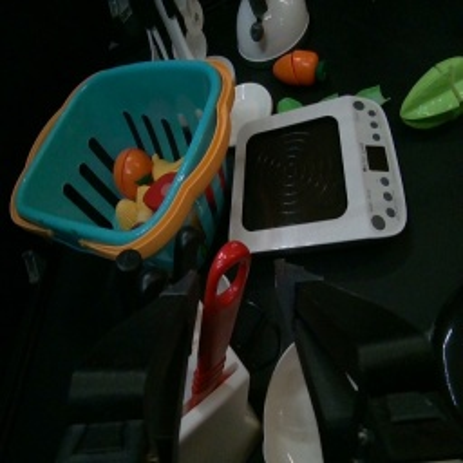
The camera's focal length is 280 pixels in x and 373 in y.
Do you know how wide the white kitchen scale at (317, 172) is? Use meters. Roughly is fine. Looks like 0.18 m.
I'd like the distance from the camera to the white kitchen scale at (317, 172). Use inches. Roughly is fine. The depth is 12 in.
